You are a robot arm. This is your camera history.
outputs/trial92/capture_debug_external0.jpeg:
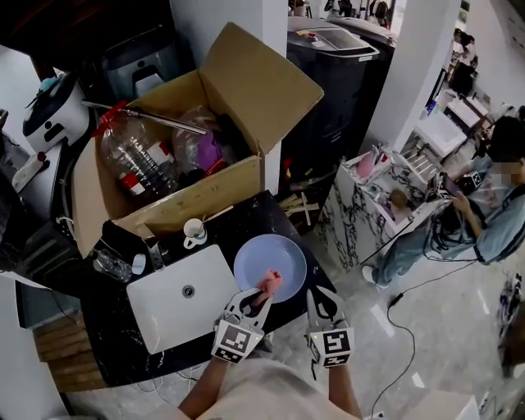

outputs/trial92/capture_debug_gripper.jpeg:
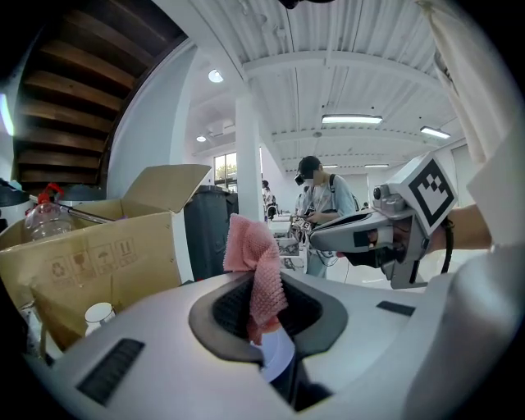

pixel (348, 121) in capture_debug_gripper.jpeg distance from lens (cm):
161.3
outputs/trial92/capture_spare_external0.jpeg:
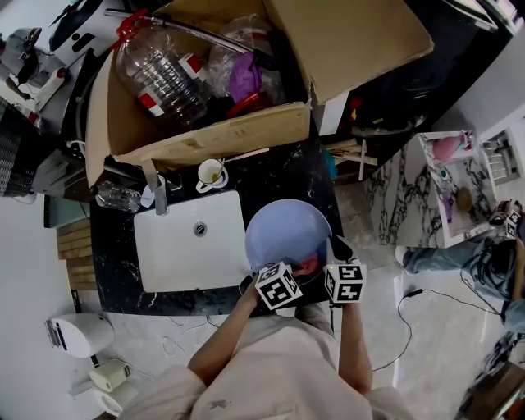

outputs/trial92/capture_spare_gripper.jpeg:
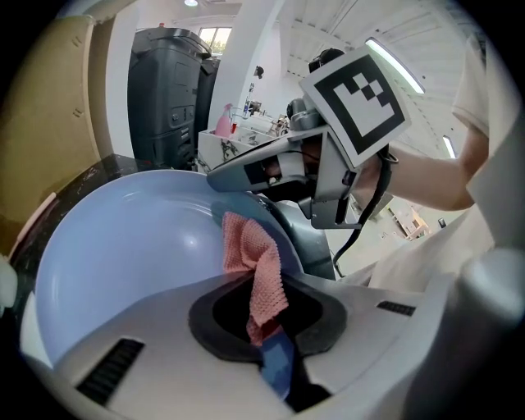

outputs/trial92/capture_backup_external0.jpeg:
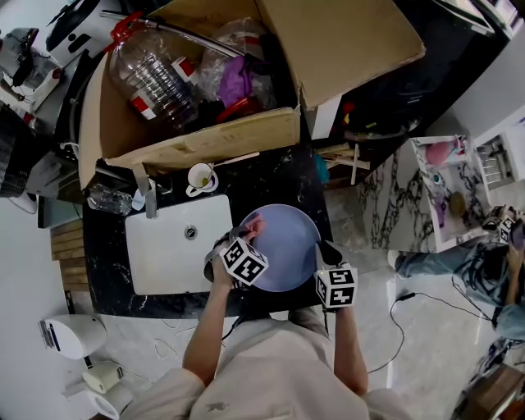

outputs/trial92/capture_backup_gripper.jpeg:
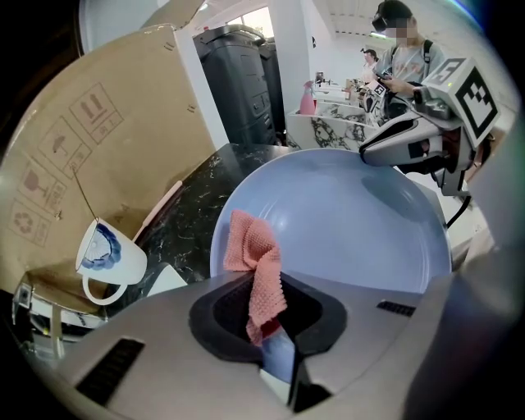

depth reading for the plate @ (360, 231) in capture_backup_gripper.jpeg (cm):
12.1
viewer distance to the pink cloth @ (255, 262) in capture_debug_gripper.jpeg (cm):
10.1
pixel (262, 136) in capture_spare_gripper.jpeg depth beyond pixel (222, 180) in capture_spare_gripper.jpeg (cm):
73.4
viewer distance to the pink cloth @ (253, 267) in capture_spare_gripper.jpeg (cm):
10.2
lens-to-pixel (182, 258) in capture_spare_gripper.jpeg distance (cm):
10.7
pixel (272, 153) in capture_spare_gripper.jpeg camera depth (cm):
9.3
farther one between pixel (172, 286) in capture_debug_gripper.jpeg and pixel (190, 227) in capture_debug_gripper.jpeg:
pixel (190, 227) in capture_debug_gripper.jpeg
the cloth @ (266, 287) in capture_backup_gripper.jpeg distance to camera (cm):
7.6
